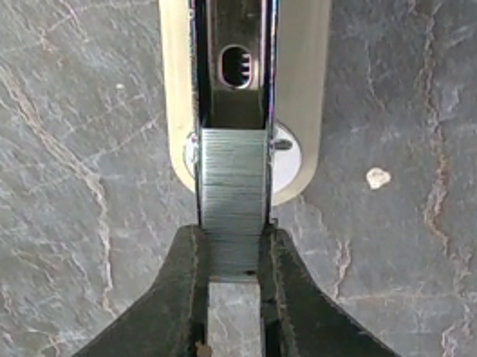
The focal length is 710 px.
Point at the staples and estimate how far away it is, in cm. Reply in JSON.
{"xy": [233, 183], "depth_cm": 13.7}
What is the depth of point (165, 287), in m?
0.11
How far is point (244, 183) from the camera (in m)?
0.14
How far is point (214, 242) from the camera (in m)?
0.14
